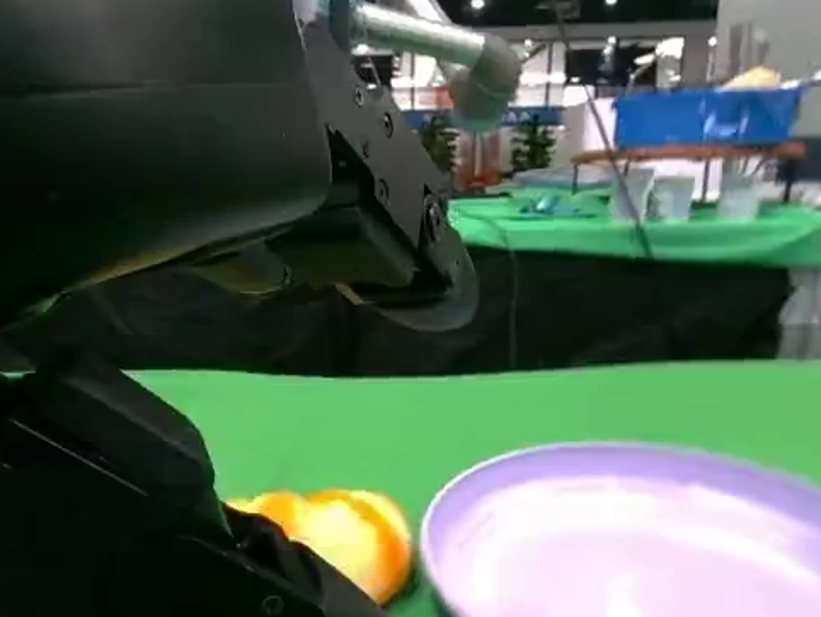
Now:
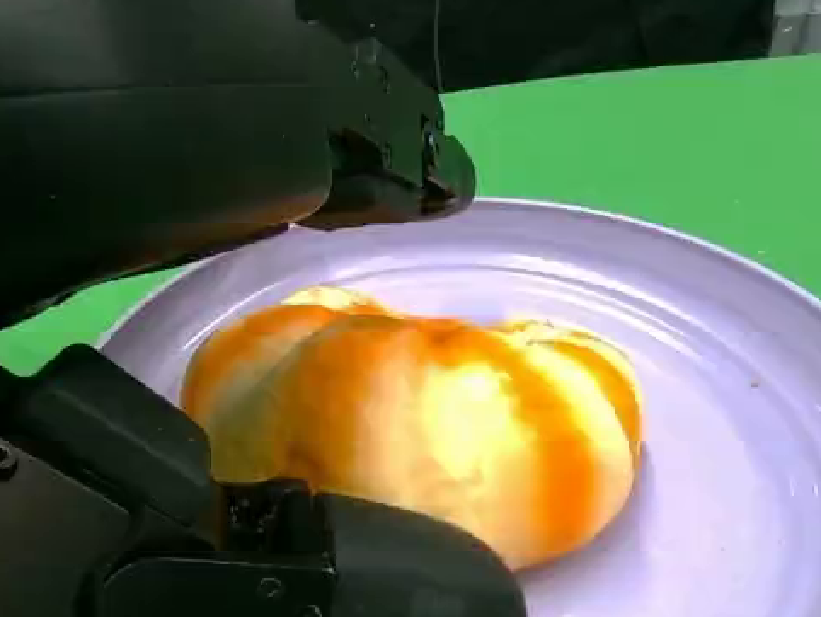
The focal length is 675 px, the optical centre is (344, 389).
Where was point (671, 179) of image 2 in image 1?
[755, 446]
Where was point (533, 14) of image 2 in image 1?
[588, 311]
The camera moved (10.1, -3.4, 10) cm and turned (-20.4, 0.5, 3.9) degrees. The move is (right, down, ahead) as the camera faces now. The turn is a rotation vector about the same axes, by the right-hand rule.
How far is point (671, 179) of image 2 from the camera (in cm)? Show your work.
Same point in image 1: (755, 446)
Lens distortion: small
With the camera's turn undone = (755, 446) rotated by (20.4, -0.5, -3.9) degrees = (759, 172)
Disparity in x = 759 - 671 = 88 px
Pixels from centre = 759 - 344 = 415 px
Depth = (focal length × move right - pixels from centre × move ahead) / disparity = (675 × 10.1 - 415 × 10) / 88 = (6817.5 - 4150) / 88 = 2667.5 / 88 = 30.3 cm
